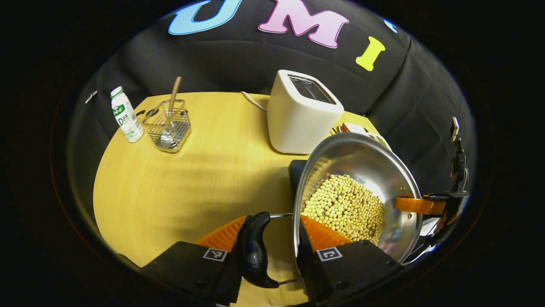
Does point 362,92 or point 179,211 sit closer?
point 179,211

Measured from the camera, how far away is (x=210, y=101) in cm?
41.9

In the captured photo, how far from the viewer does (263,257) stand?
0.244ft

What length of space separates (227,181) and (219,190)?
0.028m

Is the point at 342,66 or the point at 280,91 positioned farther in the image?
the point at 342,66

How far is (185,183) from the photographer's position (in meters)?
0.236

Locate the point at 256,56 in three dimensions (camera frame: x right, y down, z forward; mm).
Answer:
(-77, -463, 418)

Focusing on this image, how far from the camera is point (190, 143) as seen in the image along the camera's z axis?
0.297m

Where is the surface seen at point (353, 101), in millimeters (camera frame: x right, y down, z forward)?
(489, -390, 698)

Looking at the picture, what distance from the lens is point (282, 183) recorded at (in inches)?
11.59

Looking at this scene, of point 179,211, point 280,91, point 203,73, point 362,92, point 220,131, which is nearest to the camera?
point 179,211

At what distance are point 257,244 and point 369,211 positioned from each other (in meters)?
0.210

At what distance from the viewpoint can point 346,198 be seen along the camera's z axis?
0.192m

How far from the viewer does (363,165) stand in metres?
0.217

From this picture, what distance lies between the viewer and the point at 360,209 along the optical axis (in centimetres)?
18.4

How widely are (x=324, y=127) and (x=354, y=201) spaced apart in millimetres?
169

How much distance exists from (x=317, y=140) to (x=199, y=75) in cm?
57.7

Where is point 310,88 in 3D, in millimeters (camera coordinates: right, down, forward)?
(83, -187, 288)

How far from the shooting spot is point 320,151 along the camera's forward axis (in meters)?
0.155

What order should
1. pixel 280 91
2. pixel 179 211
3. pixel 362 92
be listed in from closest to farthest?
pixel 179 211 → pixel 280 91 → pixel 362 92

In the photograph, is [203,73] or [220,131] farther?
[203,73]

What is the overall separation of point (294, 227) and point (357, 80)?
837 millimetres

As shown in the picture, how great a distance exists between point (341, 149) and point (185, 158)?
320 mm
